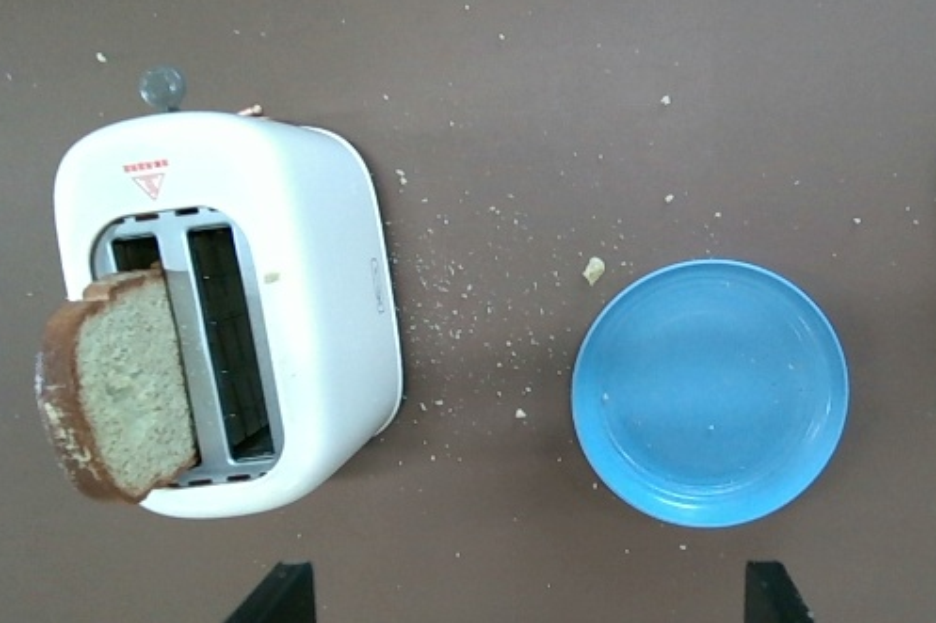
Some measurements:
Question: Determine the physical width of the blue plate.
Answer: 7.8 inches.

